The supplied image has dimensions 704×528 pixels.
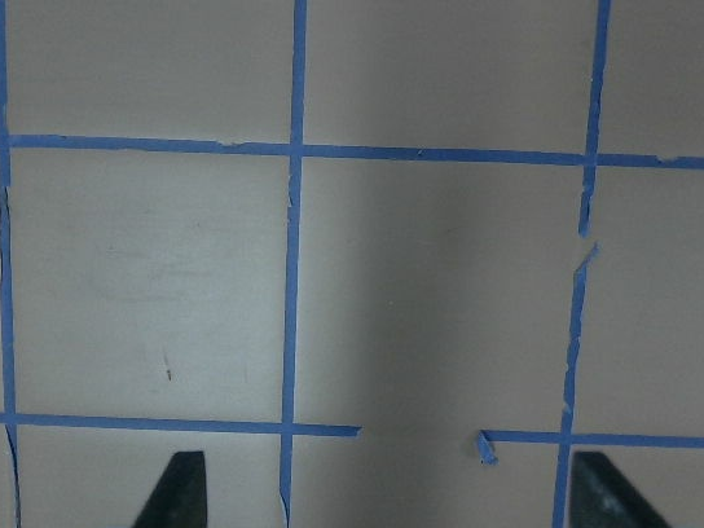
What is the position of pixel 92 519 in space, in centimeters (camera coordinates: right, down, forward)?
(-23.0, 22.6, 53.0)

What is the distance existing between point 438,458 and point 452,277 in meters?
0.159

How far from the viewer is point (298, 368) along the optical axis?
0.513 metres

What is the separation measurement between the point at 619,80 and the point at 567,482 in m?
0.341

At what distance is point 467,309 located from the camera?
19.99 inches

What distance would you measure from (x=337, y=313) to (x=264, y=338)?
0.214 feet

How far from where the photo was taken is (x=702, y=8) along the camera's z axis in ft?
1.561

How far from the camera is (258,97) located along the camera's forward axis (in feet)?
1.575

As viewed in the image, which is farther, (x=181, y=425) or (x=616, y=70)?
(x=181, y=425)

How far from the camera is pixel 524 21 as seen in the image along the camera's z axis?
1.558ft

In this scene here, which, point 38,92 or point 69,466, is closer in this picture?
point 38,92

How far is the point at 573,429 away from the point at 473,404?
3.55 inches

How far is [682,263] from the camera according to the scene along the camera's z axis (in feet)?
1.658

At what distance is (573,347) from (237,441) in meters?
0.299

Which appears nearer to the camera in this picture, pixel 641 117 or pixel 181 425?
pixel 641 117

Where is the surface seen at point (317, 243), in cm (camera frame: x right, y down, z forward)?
(-2.9, -1.7, 49.8)

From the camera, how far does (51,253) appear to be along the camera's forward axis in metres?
0.496

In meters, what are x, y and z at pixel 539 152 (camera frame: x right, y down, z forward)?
(0.152, -0.091, 0.490)

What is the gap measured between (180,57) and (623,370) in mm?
450

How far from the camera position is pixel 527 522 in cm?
53.6

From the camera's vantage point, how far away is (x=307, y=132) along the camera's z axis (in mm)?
485
